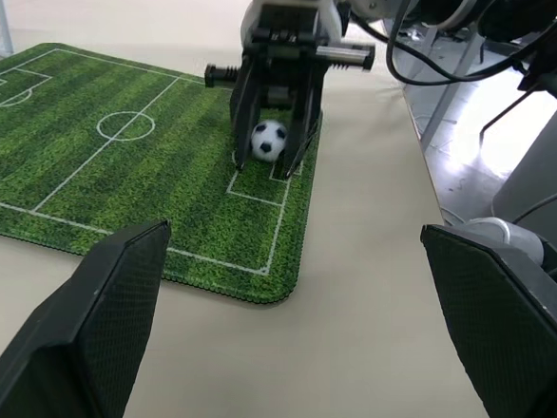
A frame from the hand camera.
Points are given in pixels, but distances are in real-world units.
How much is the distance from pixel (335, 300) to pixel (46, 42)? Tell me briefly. They're about 32.6 centimeters apart.
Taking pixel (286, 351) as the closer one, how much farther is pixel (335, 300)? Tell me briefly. By about 2.0 centimeters.
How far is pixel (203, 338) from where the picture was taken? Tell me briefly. Maybe 12.7 centimeters.
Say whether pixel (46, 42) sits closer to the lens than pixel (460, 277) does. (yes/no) No
